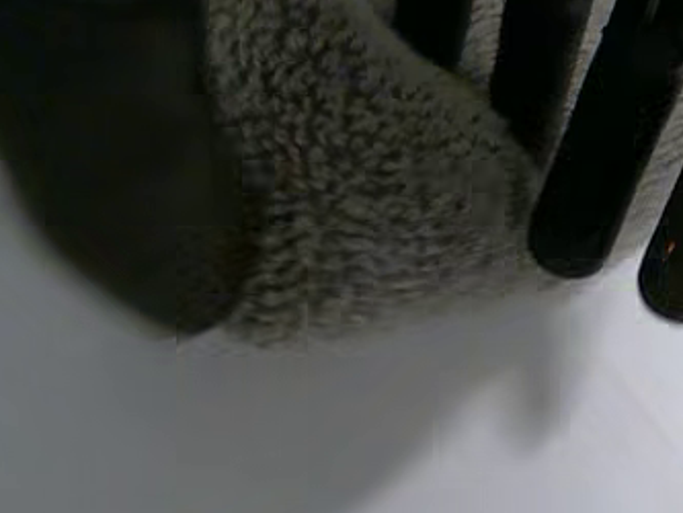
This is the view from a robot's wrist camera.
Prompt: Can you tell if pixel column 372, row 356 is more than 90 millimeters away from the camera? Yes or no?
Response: Yes

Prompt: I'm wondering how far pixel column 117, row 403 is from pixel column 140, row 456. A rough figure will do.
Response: 8 millimeters

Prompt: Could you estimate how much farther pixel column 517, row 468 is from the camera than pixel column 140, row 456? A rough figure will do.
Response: 33 millimeters

